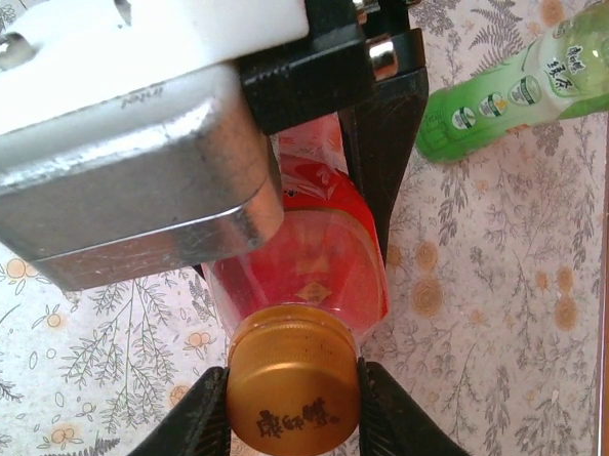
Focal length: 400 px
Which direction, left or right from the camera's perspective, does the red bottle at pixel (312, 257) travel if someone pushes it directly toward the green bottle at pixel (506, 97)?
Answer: right
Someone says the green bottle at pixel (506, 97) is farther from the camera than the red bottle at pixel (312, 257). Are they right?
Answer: yes
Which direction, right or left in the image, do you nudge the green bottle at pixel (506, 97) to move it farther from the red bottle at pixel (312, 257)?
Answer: right
